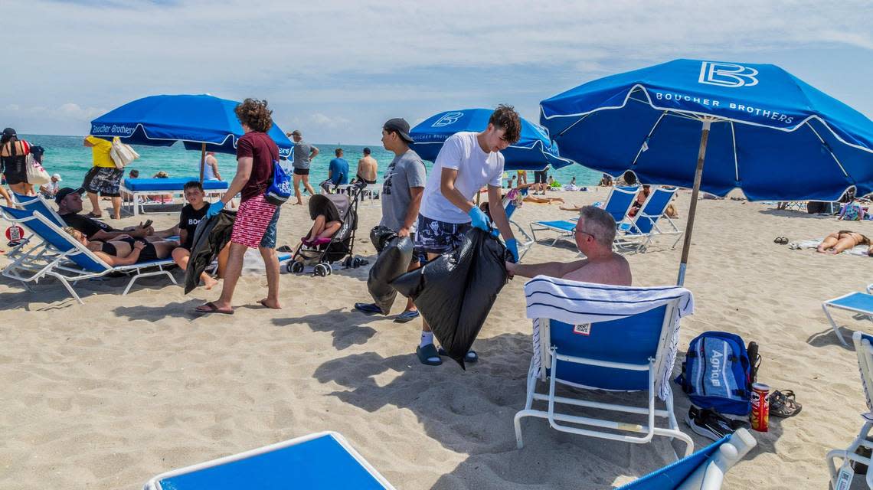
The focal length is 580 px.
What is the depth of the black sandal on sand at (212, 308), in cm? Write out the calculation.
Edge pixels: (195, 308), (233, 310)
Actual size ≈ 30.6 cm
Size in the image = √((233 − 195)² + (310 − 308)²) = 38 px
Depth = focal length × actual size / size in the image = 580 × 30.6 / 38 = 467.1 cm
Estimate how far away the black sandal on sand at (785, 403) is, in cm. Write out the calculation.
Edge pixels: (768, 405), (801, 405)
Actual size ≈ 19.3 cm
Size in the image = 801 − 768 = 33 px
Depth = focal length × actual size / size in the image = 580 × 19.3 / 33 = 339.2 cm
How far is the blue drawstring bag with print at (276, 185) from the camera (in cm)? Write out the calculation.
Edge pixels: (279, 162), (267, 201)
Actual size ≈ 32.3 cm
Size in the image = √((279 − 267)² + (201 − 162)²) = 41 px
Depth = focal length × actual size / size in the image = 580 × 32.3 / 41 = 456.9 cm
